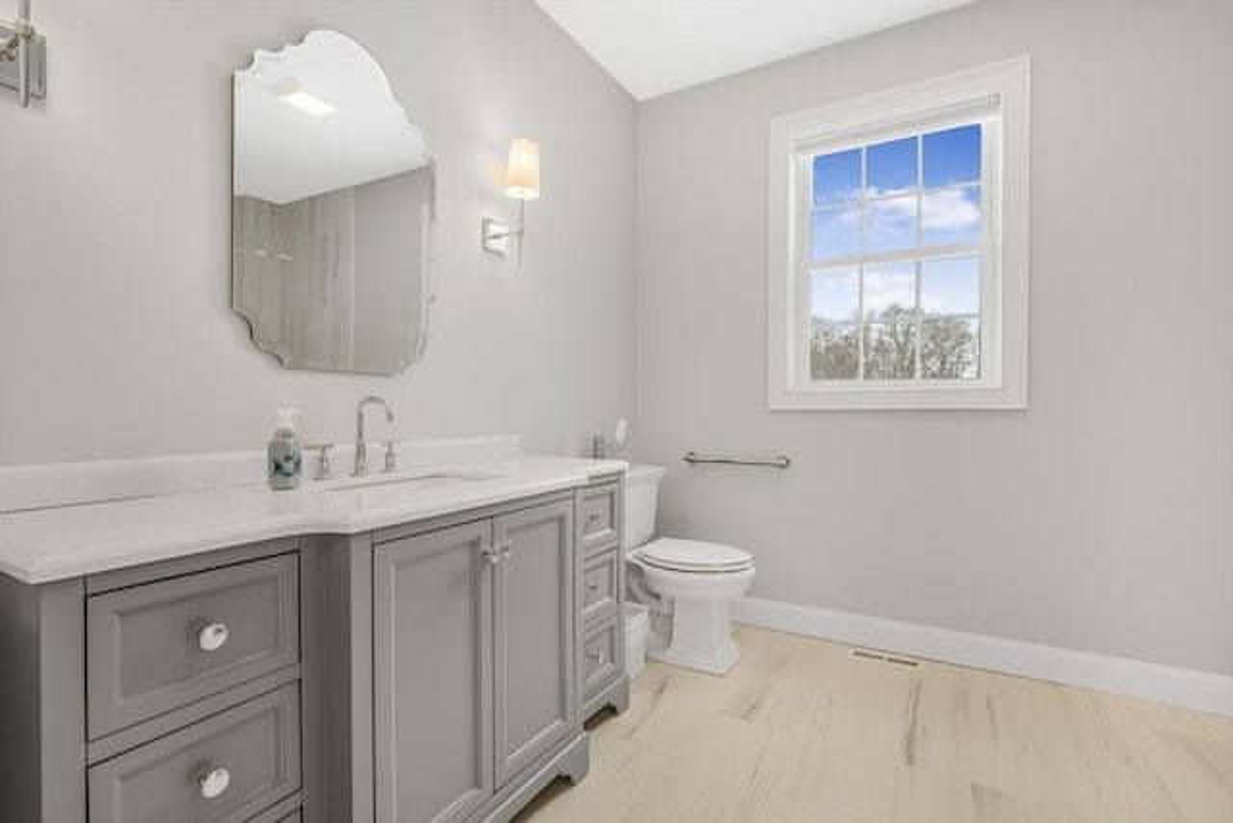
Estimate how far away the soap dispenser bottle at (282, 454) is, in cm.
142.0
